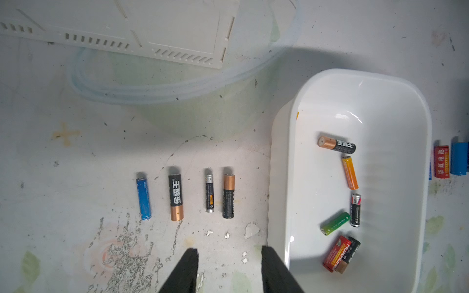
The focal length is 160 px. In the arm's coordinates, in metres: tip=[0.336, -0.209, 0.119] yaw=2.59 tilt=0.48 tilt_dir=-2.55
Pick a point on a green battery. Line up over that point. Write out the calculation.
Green battery: pixel (342, 219)
Where the gripper would land: (212, 198)
Error right in the picture ~ 0.176 m
Error up in the picture ~ -0.036 m
Picture right, in the arm's axes = (cos(yaw), sin(yaw)) = (cos(2.59), sin(2.59)) = (-0.852, 0.524)
Picture up, in the arm's axes = (-sin(yaw), cos(yaw)) = (-0.524, -0.852)
Move = error right * picture right + error up * picture up = 0.176 * (-0.852, 0.524) + (-0.036) * (-0.524, -0.852) = (-0.131, 0.123) m
Target = tip + move = (0.336, -0.209) + (-0.131, 0.123) = (0.205, -0.086) m
Length of the move = sqrt((-0.131)**2 + 0.123**2) = 0.180 m
Lined up already (within 0.02 m)? 0.180 >= 0.02, so no
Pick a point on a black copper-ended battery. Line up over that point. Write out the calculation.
Black copper-ended battery: pixel (228, 178)
Where the gripper would land: (212, 198)
Error right in the picture ~ 0.019 m
Error up in the picture ~ 0.021 m
Picture right, in the arm's axes = (cos(yaw), sin(yaw)) = (cos(2.59), sin(2.59)) = (-0.852, 0.524)
Picture up, in the arm's axes = (-sin(yaw), cos(yaw)) = (-0.524, -0.852)
Move = error right * picture right + error up * picture up = 0.019 * (-0.852, 0.524) + 0.021 * (-0.524, -0.852) = (-0.027, -0.008) m
Target = tip + move = (0.336, -0.209) + (-0.027, -0.008) = (0.309, -0.217) m
Length of the move = sqrt((-0.027)**2 + (-0.008)**2) = 0.028 m
Lined up already (within 0.02 m)? 0.028 >= 0.02, so no
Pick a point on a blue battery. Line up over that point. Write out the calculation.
Blue battery: pixel (142, 188)
Where the gripper would land: (212, 198)
Error right in the picture ~ -0.076 m
Error up in the picture ~ 0.014 m
Picture right, in the arm's axes = (cos(yaw), sin(yaw)) = (cos(2.59), sin(2.59)) = (-0.852, 0.524)
Picture up, in the arm's axes = (-sin(yaw), cos(yaw)) = (-0.524, -0.852)
Move = error right * picture right + error up * picture up = -0.076 * (-0.852, 0.524) + 0.014 * (-0.524, -0.852) = (0.057, -0.052) m
Target = tip + move = (0.336, -0.209) + (0.057, -0.052) = (0.393, -0.261) m
Length of the move = sqrt(0.057**2 + (-0.052)**2) = 0.077 m
Lined up already (within 0.02 m)? 0.077 >= 0.02, so no
